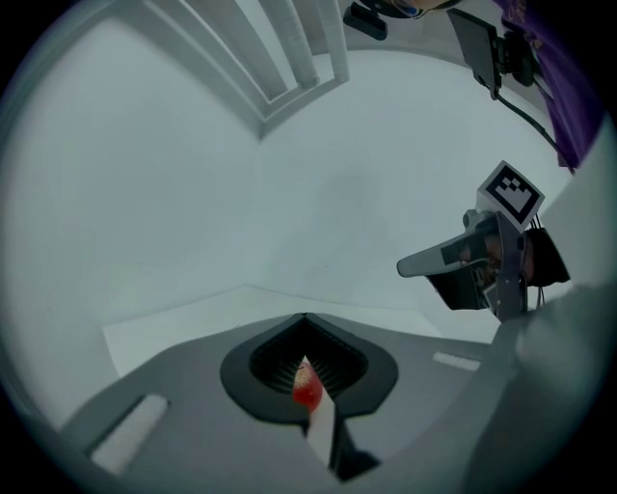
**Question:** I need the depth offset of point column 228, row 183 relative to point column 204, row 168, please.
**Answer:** 0.128 m

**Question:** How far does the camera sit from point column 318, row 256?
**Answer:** 0.618 m

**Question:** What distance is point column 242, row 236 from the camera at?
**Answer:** 0.689 m

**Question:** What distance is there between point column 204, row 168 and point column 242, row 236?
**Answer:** 0.355 m

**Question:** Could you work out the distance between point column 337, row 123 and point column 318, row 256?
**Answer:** 0.683 m

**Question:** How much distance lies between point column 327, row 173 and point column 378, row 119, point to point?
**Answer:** 0.403 m

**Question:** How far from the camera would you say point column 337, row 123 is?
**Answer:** 0.610 m

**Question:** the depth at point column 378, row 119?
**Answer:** 0.543 m

